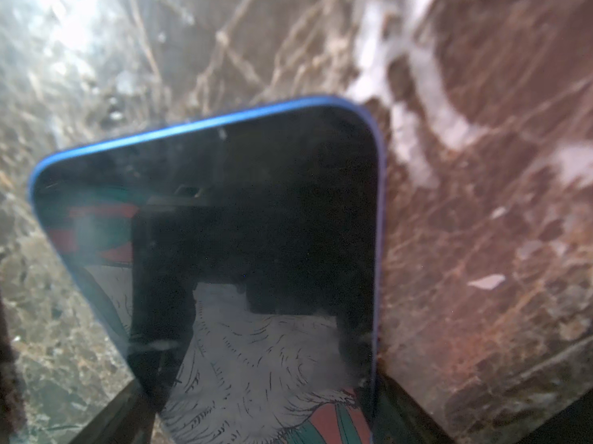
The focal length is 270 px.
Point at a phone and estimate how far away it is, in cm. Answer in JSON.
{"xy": [212, 223], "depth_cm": 6.2}
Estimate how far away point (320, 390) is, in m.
0.087
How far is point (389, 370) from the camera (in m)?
0.091
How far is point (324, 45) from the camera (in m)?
0.047
